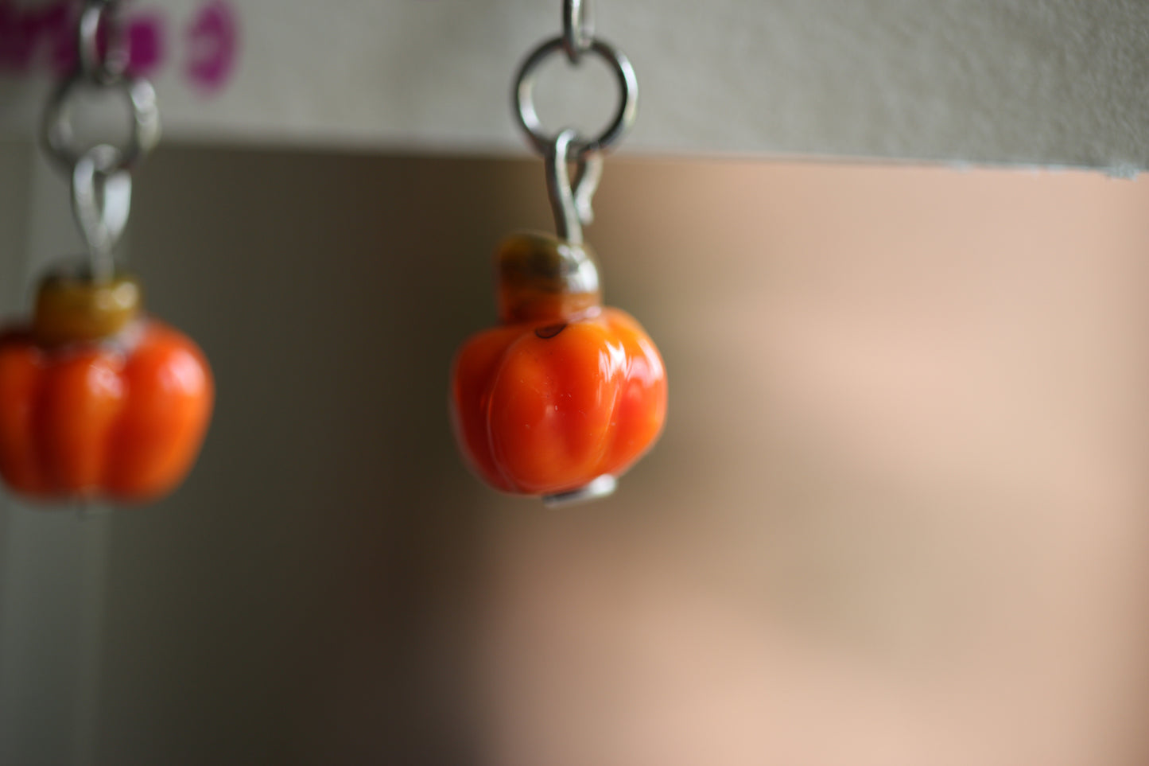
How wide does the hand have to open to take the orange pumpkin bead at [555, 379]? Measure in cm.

Around 1.1 cm, I'd say.

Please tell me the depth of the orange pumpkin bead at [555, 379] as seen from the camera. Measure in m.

Somewhere near 0.063 m.

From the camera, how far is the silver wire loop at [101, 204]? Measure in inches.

About 3.3 in from the camera.

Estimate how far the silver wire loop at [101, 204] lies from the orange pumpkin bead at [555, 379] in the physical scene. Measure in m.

Best guess: 0.034 m.

